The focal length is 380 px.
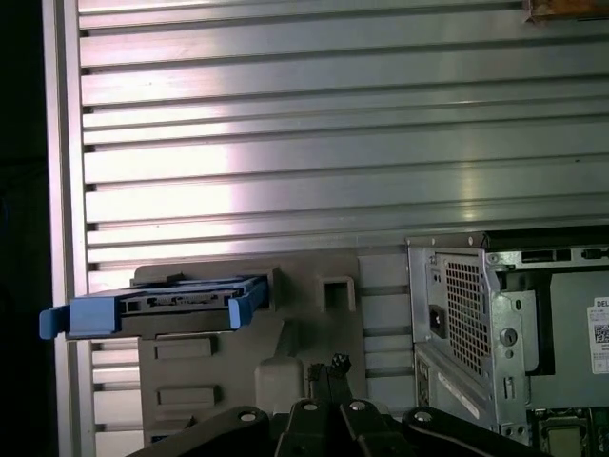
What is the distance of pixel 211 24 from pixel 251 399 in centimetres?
37.1

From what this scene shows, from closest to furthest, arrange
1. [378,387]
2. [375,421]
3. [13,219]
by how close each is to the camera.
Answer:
1. [375,421]
2. [378,387]
3. [13,219]

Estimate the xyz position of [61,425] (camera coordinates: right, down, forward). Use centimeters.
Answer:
(-24.1, 19.1, 36.9)

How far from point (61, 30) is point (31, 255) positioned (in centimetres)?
107.7

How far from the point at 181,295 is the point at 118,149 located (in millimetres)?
231

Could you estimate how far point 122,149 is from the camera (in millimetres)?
378

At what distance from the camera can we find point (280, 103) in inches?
14.74

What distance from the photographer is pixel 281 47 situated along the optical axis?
0.375 m

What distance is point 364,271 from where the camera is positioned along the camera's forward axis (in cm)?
36.8

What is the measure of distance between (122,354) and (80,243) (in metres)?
0.119

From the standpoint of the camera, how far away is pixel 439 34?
0.373 meters

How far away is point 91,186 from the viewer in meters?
0.379

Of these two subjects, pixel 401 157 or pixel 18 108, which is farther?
pixel 18 108

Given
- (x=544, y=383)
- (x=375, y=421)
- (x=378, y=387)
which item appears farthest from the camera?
(x=378, y=387)

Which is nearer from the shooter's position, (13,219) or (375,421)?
(375,421)

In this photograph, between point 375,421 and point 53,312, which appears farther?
point 53,312

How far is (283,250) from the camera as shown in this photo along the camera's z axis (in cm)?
37.2

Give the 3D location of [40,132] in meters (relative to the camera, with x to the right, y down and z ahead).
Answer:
(-0.866, -0.327, 1.219)

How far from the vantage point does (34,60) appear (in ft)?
4.033

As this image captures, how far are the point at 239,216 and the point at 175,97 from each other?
137 mm

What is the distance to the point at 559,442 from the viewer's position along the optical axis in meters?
0.340

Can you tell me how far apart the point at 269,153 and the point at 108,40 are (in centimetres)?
20.4

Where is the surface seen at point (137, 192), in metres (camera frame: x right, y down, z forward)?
(-0.168, -0.040, 0.376)
